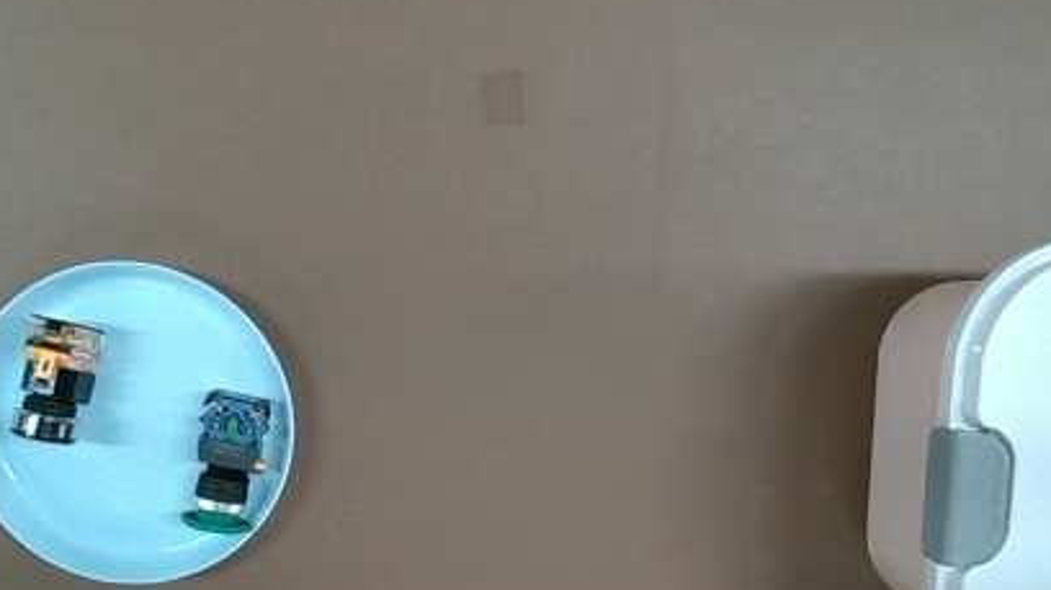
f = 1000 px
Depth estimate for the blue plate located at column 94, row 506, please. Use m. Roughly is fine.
I'd say 0.58 m.
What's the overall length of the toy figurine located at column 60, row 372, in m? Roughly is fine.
close to 0.07 m
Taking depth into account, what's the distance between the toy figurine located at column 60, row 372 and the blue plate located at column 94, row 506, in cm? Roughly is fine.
Best guess: 9 cm.
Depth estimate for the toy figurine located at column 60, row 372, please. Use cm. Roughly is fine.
Somewhere near 54 cm.
